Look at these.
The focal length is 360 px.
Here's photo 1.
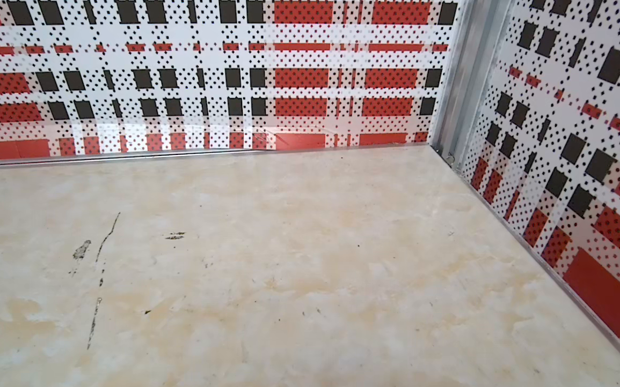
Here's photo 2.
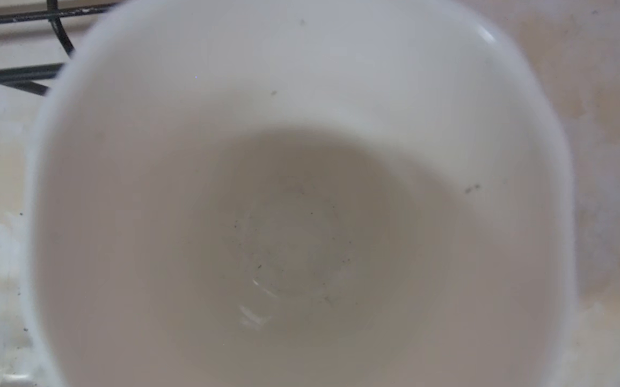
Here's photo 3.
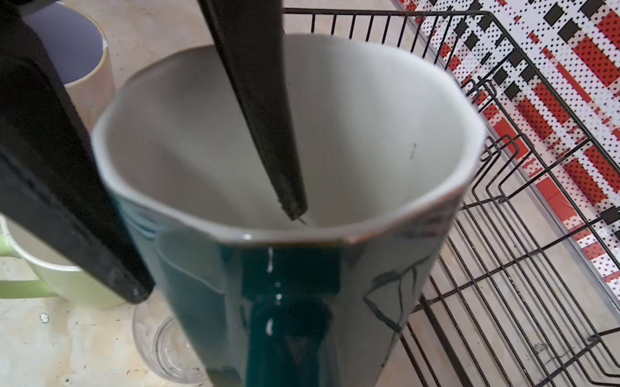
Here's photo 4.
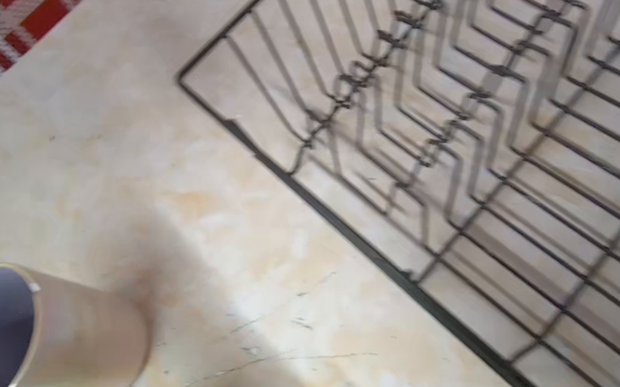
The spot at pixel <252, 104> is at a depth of 38.9cm.
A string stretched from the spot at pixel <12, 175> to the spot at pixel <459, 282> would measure 48.7cm.
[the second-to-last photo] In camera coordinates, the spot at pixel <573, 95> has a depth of 54.5cm.
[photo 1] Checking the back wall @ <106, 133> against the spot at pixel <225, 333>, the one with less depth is the spot at pixel <225, 333>.
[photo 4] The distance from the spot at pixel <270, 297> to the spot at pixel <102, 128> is 27.8cm.
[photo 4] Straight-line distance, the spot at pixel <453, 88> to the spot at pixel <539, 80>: 7.2cm.
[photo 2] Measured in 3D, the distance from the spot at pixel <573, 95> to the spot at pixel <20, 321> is 27.7cm.
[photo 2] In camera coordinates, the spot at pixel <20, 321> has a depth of 16.8cm.
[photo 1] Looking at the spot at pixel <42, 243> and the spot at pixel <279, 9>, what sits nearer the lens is the spot at pixel <42, 243>.
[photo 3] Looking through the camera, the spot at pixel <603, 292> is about 48.7cm away.
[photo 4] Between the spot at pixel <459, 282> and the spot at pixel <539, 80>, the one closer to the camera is the spot at pixel <459, 282>.
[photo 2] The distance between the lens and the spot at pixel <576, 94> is 16.8cm.
